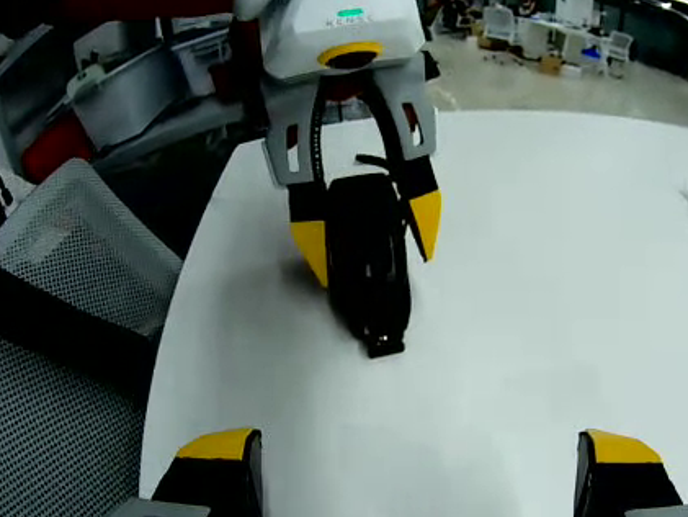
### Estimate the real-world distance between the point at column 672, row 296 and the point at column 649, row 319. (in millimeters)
44 millimeters.

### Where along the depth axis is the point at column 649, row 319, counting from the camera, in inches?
7.2 inches.

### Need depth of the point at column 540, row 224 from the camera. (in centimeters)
27.6 centimeters.

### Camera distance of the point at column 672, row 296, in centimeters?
19.0 centimeters.

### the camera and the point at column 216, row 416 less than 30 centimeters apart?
Yep.

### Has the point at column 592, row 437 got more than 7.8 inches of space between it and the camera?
Nope.

